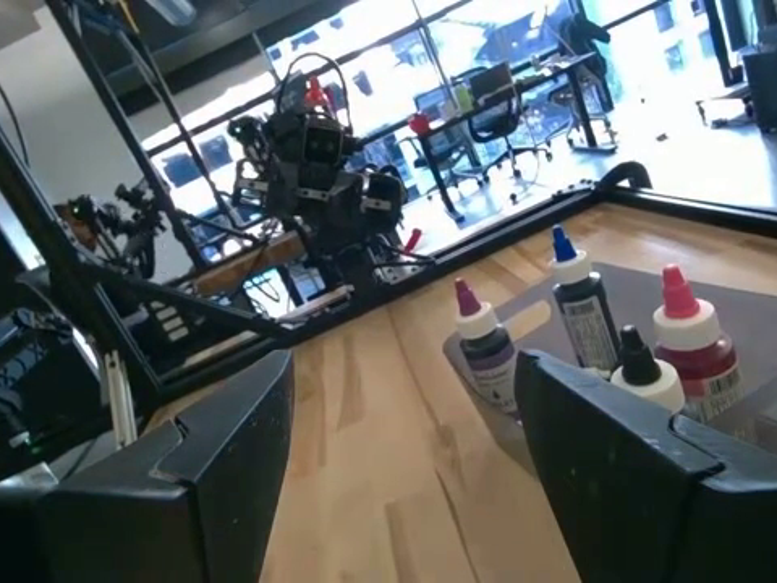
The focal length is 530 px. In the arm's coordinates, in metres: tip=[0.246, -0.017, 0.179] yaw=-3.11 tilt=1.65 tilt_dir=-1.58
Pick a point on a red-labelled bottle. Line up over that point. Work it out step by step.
Red-labelled bottle: at (695, 347)
Spot straight below the gripper: below the image
Offset right in the image ~ 0.112 m
Offset up in the image ~ 0.139 m
Image right, in the arm's axes = (cos(yaw), sin(yaw)) = (cos(-3.11), sin(-3.11)) = (-1.000, -0.032)
Image up, in the arm's axes = (-sin(yaw), cos(yaw)) = (0.032, -1.000)
Move = offset right * image right + offset up * image up = 0.112 * (-1.000, -0.032) + 0.139 * (0.032, -1.000) = (-0.108, -0.143) m
New position = tip + move = (0.246, -0.017) + (-0.108, -0.143) = (0.138, -0.160) m
Distance to move = sqrt((-0.108)**2 + (-0.143)**2) = 0.179 m
Lined up already (within 0.02 m)? 0.179 >= 0.02, so no
